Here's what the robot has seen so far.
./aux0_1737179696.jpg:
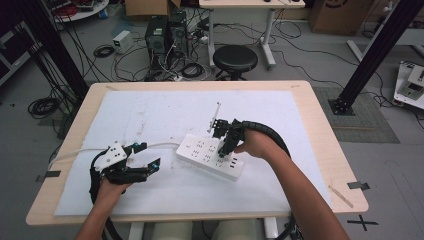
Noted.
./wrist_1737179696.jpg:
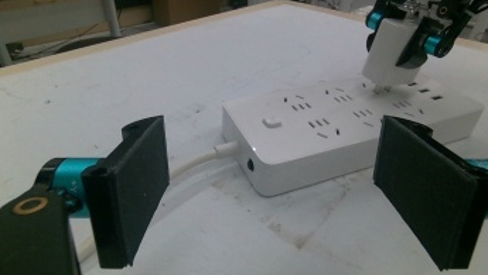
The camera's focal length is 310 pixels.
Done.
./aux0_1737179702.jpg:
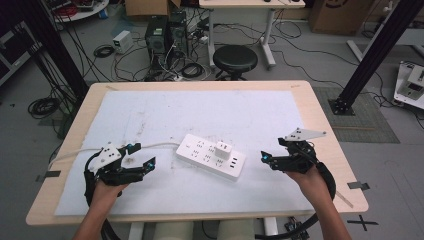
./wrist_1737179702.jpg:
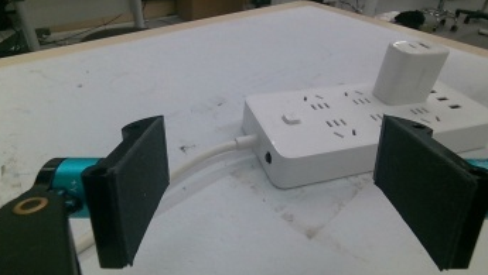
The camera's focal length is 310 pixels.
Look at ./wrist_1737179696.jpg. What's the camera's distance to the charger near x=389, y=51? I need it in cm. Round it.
24
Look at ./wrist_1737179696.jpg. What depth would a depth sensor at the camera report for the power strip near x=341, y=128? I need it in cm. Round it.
23
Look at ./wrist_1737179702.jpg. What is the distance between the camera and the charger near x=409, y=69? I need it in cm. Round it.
25
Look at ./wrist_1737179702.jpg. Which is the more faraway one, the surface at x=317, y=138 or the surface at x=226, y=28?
surface at x=226, y=28
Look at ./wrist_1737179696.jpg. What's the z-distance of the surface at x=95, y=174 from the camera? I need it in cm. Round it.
7
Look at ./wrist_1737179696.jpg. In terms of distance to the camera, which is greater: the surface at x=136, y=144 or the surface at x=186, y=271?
surface at x=186, y=271
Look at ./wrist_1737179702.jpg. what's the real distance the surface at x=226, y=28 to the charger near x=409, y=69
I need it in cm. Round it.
32
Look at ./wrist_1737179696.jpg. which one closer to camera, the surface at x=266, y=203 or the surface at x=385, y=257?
surface at x=385, y=257
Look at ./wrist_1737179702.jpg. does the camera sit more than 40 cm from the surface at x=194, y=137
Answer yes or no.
no
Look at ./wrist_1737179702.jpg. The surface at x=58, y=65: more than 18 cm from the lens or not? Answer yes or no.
yes
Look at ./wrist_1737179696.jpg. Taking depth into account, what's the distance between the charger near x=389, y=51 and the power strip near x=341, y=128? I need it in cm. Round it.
8
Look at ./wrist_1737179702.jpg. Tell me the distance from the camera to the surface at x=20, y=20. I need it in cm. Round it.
140
